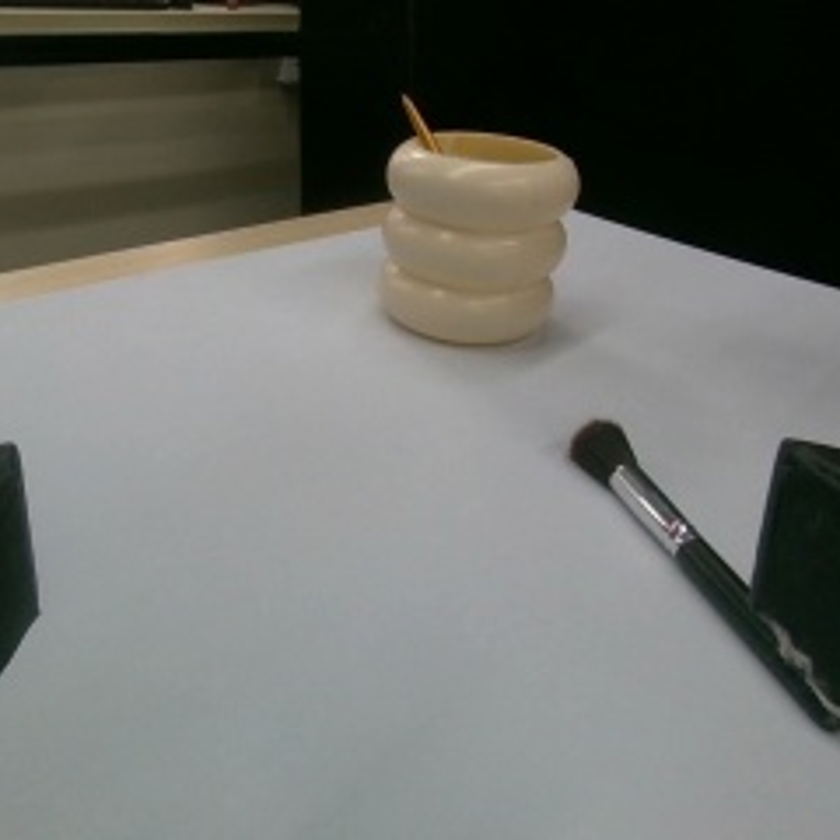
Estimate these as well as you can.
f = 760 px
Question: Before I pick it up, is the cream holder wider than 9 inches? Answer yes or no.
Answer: no

